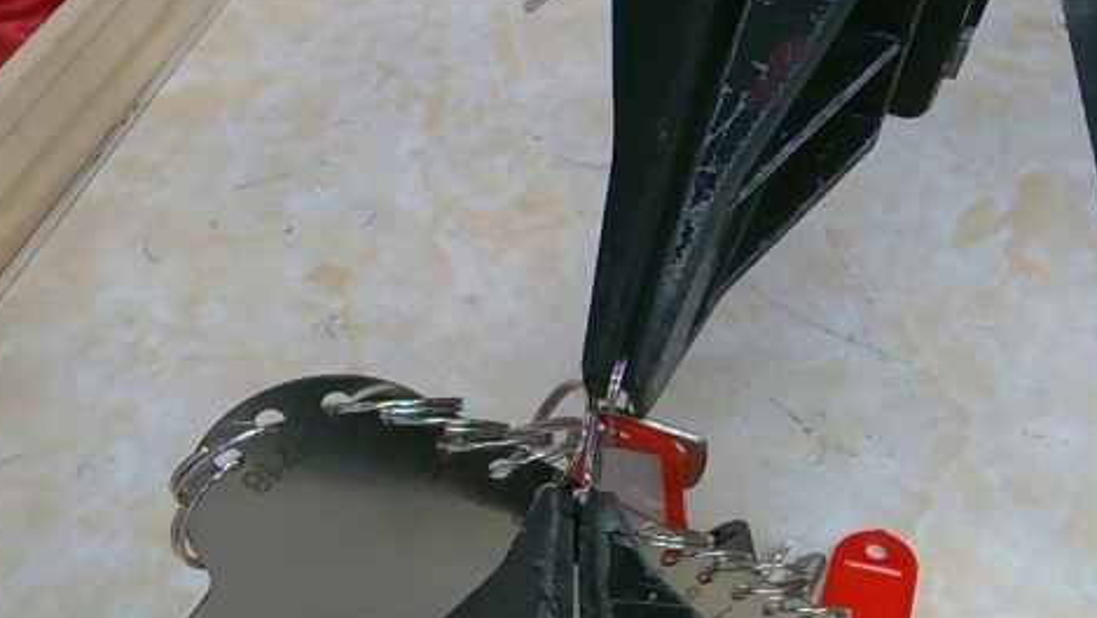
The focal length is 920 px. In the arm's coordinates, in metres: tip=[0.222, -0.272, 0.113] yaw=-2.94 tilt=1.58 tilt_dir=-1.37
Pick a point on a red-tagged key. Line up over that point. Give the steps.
Red-tagged key: pixel (873, 572)
Going straight down, the gripper lands at: (581, 517)
Error right in the picture ≈ 0.059 m
Error up in the picture ≈ 0.038 m, ignoring height (the point only appears below the landing spot because of the viewpoint)
Picture right, in the arm's axes = (cos(yaw), sin(yaw)) = (cos(-2.94), sin(-2.94)) = (-0.980, -0.200)
Picture up, in the arm's axes = (-sin(yaw), cos(yaw)) = (0.200, -0.980)
Move = error right · picture right + error up · picture up = 0.059 · (-0.980, -0.200) + 0.038 · (0.200, -0.980) = (-0.050, -0.049) m
Goal = tip + move = (0.222, -0.272) + (-0.050, -0.049) = (0.172, -0.321) m
Distance to move = √((-0.050)² + (-0.049)²) = 0.070 m
Lined up to begin with (within 0.02 m)? 0.070 ≥ 0.02, so no
